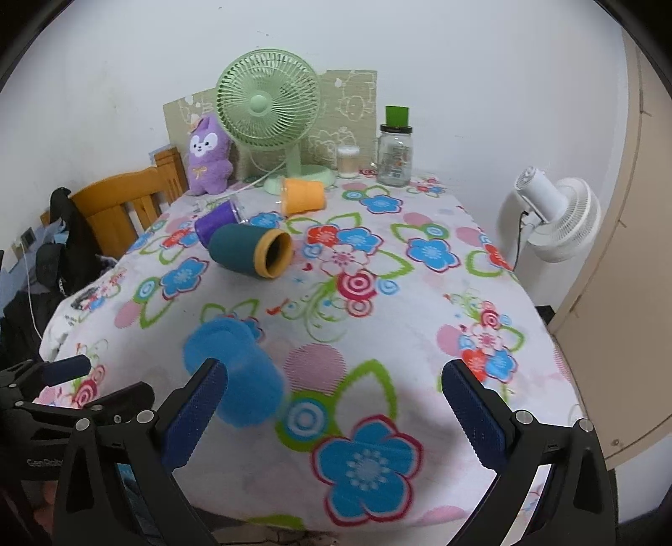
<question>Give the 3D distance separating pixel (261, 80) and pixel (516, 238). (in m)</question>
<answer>Around 0.953 m.</answer>
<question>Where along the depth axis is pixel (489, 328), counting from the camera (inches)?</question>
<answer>Around 10.0 in.</answer>
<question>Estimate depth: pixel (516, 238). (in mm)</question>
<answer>Around 789 mm.</answer>
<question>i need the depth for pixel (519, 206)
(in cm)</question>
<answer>Around 70.4 cm.</answer>
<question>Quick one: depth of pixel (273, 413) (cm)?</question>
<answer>Around 19.9 cm.</answer>
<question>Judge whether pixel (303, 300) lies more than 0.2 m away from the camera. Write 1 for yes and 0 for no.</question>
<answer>1</answer>
